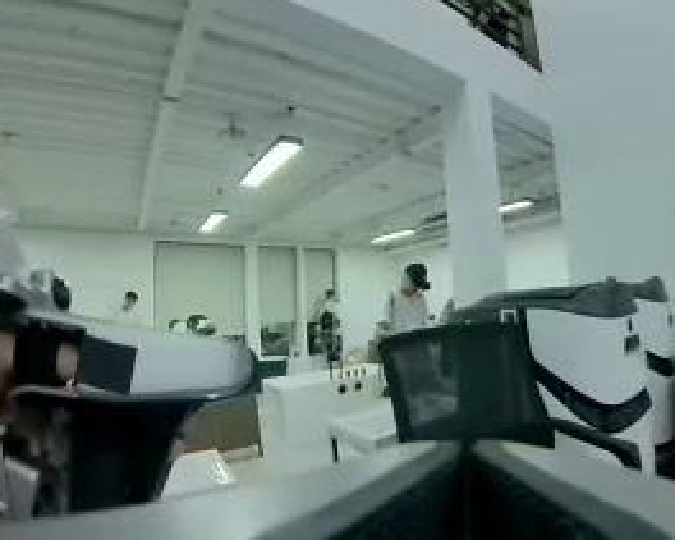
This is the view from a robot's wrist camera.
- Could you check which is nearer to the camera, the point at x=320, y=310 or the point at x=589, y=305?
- The point at x=589, y=305.
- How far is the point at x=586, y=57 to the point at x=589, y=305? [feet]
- 7 feet.
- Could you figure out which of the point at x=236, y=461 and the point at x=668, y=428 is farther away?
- The point at x=236, y=461.
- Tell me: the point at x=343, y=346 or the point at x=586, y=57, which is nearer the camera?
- The point at x=586, y=57.
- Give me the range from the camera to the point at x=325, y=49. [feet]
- 7 feet.
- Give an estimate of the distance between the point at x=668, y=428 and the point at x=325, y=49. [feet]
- 9 feet.
